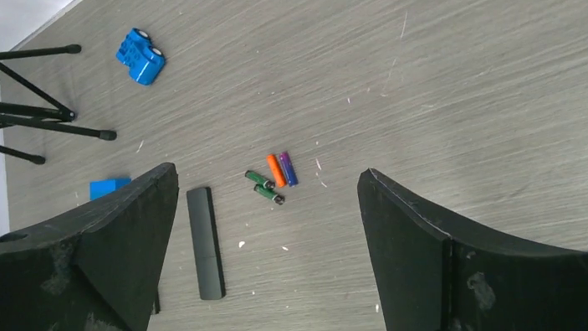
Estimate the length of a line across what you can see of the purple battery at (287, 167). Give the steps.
Actual size ≈ 4.3 cm
Opposite edges: (282, 153), (293, 185)
Size in pixels = sqrt((293 - 282)^2 + (185 - 153)^2) = 34 px
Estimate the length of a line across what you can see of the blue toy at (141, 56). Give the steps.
Actual size ≈ 5.3 cm
Opposite edges: (128, 66), (154, 47)
Size in pixels = sqrt((154 - 128)^2 + (66 - 47)^2) = 32 px
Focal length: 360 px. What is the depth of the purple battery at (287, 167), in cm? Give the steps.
Distance = focal length * actual size / size in pixels = 360 * 4.3 / 34 = 45.5 cm
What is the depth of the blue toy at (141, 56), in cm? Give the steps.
Distance = focal length * actual size / size in pixels = 360 * 5.3 / 32 = 59.6 cm
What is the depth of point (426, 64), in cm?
38.9
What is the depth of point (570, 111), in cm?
32.5
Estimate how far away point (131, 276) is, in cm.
10.1
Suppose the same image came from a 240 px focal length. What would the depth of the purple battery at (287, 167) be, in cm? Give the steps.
Distance = focal length * actual size / size in pixels = 240 * 4.3 / 34 = 30.4 cm
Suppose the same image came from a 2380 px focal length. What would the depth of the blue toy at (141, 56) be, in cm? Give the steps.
Distance = focal length * actual size / size in pixels = 2380 * 5.3 / 32 = 394.2 cm
